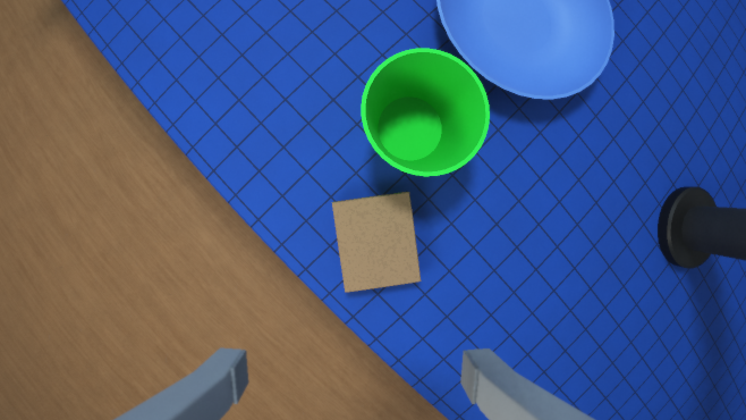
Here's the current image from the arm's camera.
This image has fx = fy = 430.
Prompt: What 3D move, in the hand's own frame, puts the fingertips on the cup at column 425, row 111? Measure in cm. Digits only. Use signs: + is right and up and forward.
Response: [6.3, 12.3, 25.2]

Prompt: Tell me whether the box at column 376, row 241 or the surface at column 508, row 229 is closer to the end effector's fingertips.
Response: box at column 376, row 241

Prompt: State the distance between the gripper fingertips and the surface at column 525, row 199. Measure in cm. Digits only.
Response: 30.5

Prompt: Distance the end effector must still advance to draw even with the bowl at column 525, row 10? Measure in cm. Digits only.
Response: 25.3

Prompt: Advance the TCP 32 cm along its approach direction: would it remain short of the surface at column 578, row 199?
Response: No

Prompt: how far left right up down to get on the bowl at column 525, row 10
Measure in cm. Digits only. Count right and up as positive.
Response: [16.8, 23.0]

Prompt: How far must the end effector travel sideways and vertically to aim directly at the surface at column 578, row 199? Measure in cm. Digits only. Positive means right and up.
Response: [21.9, 4.5]

